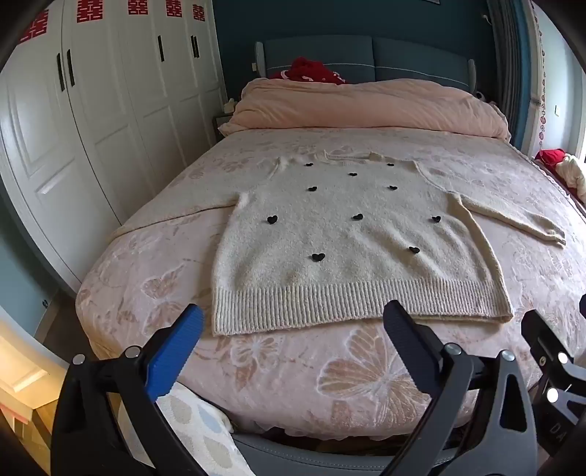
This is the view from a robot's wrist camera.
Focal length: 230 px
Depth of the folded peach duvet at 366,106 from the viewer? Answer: Approximately 874 millimetres
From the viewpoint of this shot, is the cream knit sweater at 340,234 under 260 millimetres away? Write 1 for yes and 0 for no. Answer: 0
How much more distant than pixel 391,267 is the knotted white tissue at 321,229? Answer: Not in the image
